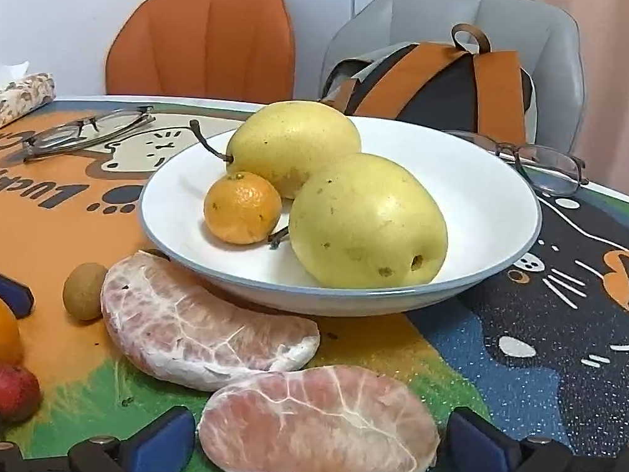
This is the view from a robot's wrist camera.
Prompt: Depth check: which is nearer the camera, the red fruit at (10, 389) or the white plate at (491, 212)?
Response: the red fruit

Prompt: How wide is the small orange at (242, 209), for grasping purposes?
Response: 4 centimeters

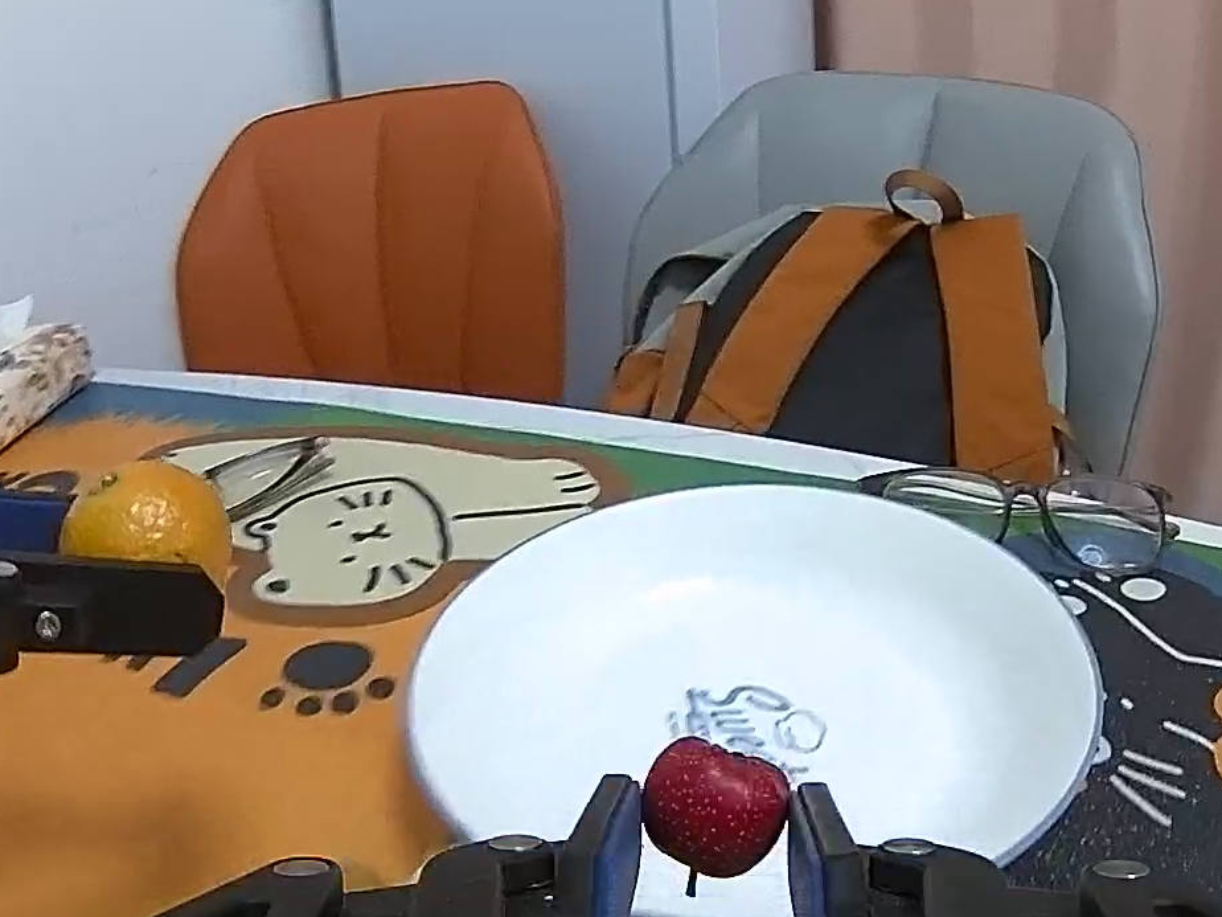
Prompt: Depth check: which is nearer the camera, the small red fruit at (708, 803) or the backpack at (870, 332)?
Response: the small red fruit

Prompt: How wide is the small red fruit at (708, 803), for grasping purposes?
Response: 2 centimeters

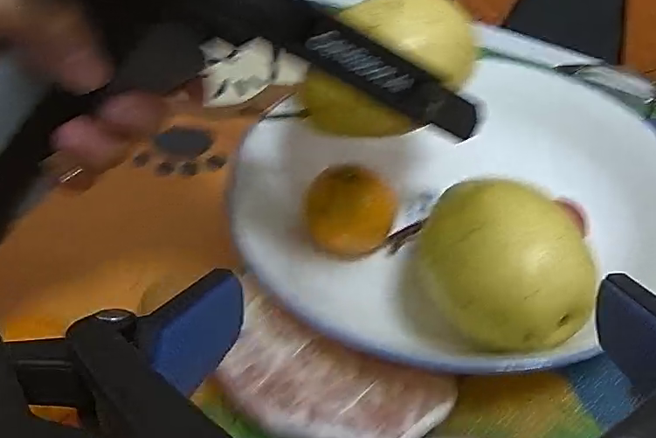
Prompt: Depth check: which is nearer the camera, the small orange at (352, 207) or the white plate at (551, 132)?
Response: the small orange

